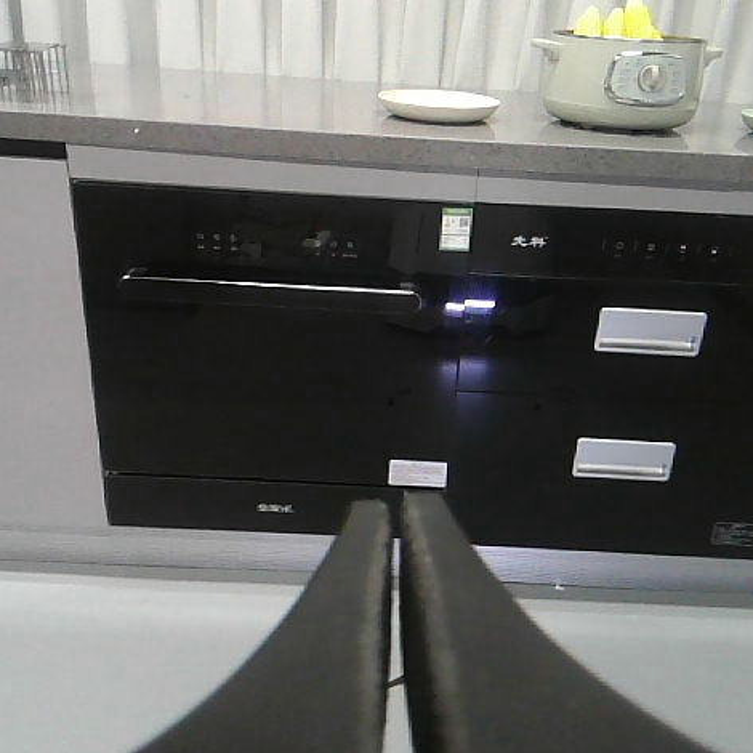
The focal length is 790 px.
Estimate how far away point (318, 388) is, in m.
1.28
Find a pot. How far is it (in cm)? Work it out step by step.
Pixel: (606, 80)
Opposite edges: (548, 77), (700, 85)
Span in pixels = sqrt((700 - 548)^2 + (85 - 77)^2) = 152 px
Physical span ≈ 22.4 cm
Distance = focal length * physical span / span in pixels = 790 * 22.4 / 152 = 116.4 cm
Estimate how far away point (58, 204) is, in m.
1.15
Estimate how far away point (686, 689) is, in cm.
127.6
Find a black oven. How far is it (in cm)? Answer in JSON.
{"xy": [603, 377], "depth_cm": 126.9}
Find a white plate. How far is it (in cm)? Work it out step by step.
Pixel: (410, 103)
Opposite edges: (385, 106), (497, 106)
Span in pixels = 497 - 385 = 112 px
Physical span ≈ 17.2 cm
Distance = focal length * physical span / span in pixels = 790 * 17.2 / 112 = 121.3 cm
